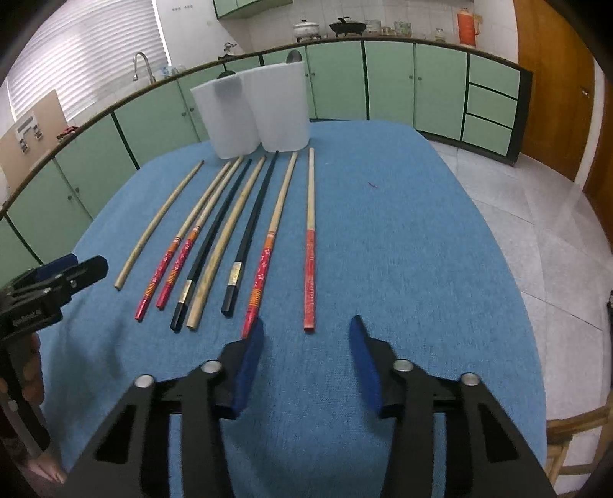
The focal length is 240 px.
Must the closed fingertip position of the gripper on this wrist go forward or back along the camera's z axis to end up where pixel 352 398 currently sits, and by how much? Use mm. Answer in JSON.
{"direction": "back", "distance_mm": 27}

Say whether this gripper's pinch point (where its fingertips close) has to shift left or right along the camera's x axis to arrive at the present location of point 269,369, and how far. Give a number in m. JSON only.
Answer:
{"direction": "left", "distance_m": 0.022}

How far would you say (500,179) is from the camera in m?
1.03

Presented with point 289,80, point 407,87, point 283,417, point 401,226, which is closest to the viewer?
point 283,417

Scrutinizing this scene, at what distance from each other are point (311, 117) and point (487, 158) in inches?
59.13

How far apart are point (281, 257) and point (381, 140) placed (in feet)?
0.79

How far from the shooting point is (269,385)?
0.11 meters

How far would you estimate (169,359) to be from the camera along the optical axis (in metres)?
0.13

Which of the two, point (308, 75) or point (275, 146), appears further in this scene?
point (308, 75)

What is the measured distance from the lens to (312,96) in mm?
1638

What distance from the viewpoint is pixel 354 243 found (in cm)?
17.1

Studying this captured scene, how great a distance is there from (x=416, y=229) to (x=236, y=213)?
159 mm

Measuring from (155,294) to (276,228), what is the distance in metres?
0.12

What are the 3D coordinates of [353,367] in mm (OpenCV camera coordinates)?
(25, 56, 114)

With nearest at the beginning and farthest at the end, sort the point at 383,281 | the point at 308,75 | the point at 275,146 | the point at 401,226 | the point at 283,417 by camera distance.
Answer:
the point at 283,417, the point at 383,281, the point at 401,226, the point at 275,146, the point at 308,75

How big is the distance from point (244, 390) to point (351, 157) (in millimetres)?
265

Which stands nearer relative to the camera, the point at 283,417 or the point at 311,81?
the point at 283,417

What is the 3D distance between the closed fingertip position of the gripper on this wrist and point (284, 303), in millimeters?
25

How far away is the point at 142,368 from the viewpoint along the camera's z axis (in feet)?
0.41

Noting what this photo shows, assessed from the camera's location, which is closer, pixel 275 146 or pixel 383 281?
pixel 383 281

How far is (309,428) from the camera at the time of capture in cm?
9.5

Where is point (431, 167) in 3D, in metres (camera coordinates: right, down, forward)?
(0.145, -0.109, 0.232)

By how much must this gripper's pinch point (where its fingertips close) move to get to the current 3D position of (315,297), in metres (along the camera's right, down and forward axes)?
(0.004, -0.013, 0.017)

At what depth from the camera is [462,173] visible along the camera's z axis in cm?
109.2

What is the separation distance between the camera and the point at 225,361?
0.08m

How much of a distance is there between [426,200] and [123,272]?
304 mm

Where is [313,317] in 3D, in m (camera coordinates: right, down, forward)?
(0.004, 0.033, 0.133)
